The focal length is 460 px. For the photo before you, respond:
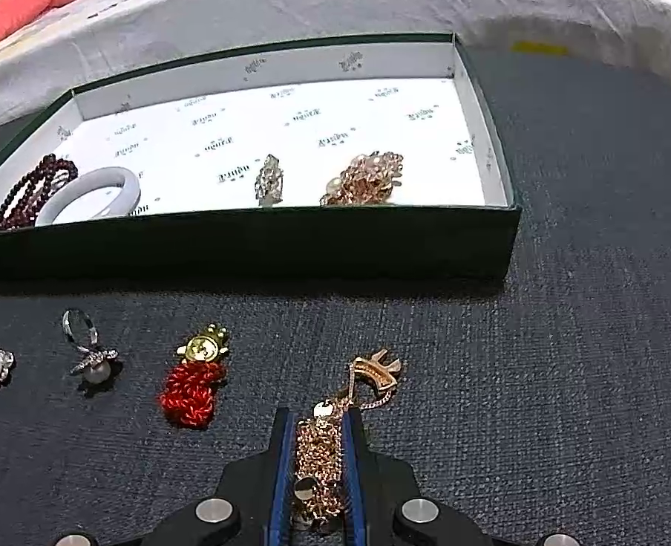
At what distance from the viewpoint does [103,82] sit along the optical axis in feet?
1.106

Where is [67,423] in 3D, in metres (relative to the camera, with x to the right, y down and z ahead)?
(-0.100, 0.055, 0.144)

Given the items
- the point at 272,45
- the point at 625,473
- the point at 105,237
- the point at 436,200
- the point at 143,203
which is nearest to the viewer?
the point at 625,473

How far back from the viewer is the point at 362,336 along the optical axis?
6.29 inches

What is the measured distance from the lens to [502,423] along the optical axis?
0.129 m

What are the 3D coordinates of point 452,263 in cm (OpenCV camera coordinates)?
(4.3, -0.4, 16.5)

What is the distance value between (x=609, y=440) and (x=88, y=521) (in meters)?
0.170

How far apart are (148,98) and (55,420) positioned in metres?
0.291

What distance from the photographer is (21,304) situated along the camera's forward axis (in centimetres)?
19.5

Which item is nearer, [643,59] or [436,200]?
[436,200]

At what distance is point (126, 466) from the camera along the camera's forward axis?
0.131 m

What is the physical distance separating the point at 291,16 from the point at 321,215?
0.411 metres

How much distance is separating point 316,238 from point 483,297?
0.216ft

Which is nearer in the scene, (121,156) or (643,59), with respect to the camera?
(121,156)

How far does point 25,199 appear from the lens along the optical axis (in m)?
0.256

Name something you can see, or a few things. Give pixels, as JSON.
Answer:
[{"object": "rose-gold chain necklace", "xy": [319, 463]}]

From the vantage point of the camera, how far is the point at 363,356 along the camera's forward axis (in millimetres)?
154

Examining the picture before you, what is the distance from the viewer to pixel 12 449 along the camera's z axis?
13.7 centimetres
